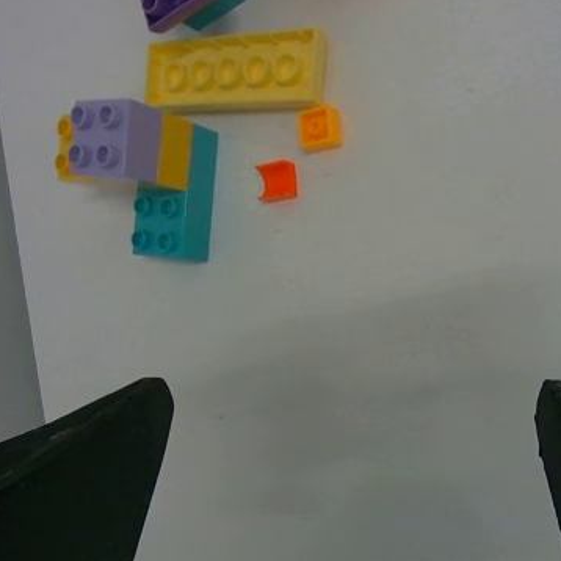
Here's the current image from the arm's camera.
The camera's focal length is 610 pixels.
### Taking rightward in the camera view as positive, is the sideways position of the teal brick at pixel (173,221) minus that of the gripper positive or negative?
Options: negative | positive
negative

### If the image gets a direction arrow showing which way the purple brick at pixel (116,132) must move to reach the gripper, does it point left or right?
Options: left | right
right

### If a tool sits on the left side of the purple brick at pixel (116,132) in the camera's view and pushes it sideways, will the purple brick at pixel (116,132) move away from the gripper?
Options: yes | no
no

